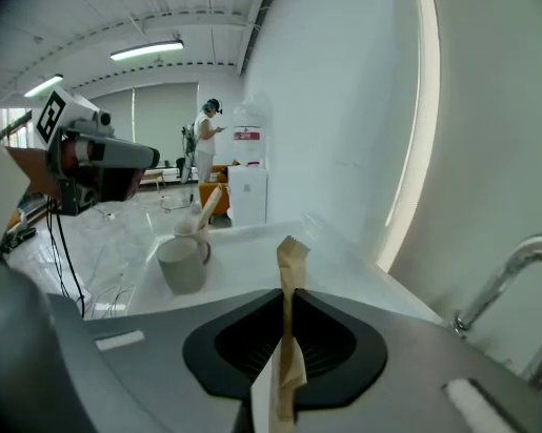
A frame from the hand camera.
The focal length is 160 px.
Estimate the real-world distance between pixel column 328, row 83 and pixel column 330, row 96. Measure in m.
0.05 meters
Does the photo show a grey cup?
yes
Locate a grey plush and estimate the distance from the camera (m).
This image doesn't seem to have a grey plush in it.
Distance of pixel column 175, row 106 relative to pixel column 316, row 187 (m)?
4.56 meters
